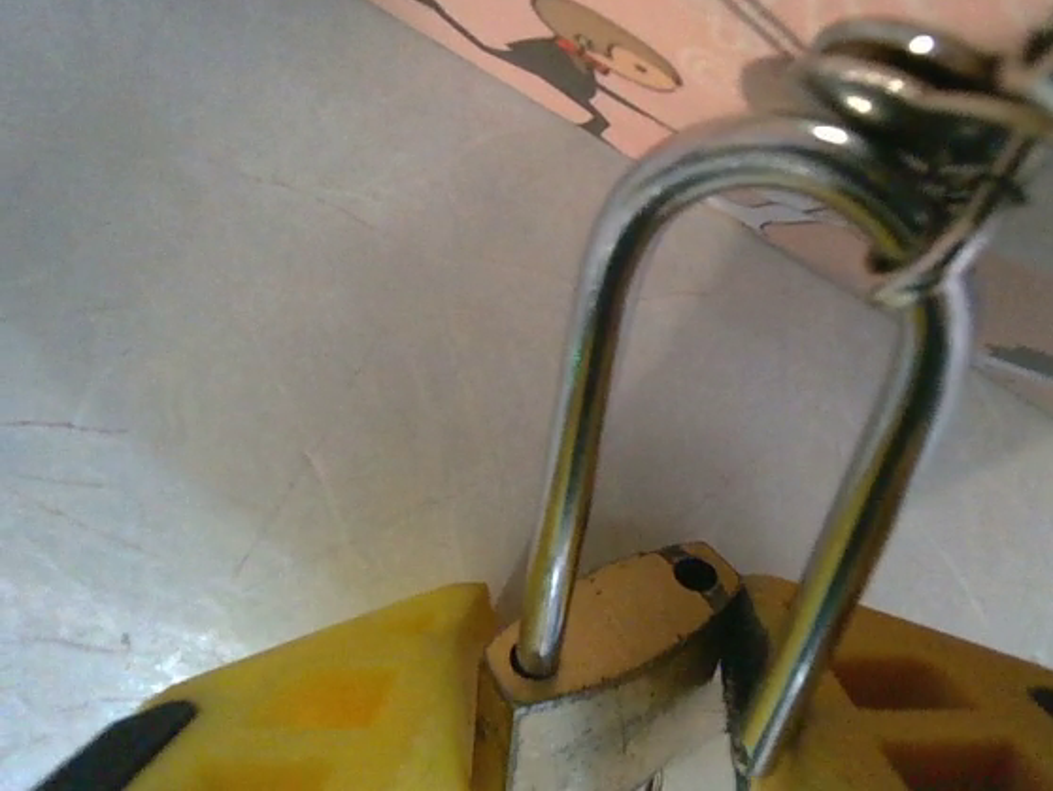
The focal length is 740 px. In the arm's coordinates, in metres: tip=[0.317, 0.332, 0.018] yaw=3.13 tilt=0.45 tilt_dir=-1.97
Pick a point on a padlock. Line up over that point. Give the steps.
Padlock: pixel (604, 680)
Going straight down, the gripper lands at: (606, 620)
Gap right in the picture ≈ -0.004 m
Gap up in the picture ≈ 0.003 m
Picture right, in the arm's axes = (cos(yaw), sin(yaw)) = (cos(3.13), sin(3.13)) = (-1.000, 0.012)
Picture up, in the arm's axes = (-sin(yaw), cos(yaw)) = (-0.012, -1.000)
Move = gap right × picture right + gap up × picture up = -0.004 × (-1.000, 0.012) + 0.003 × (-0.012, -1.000) = (0.004, -0.003) m
Goal = tip + move = (0.317, 0.332) + (0.004, -0.003) = (0.321, 0.329) m
Distance to move = √(0.004² + (-0.003)²) = 0.005 m
Already lined up (within 0.02 m)? 0.005 < 0.02, so yes
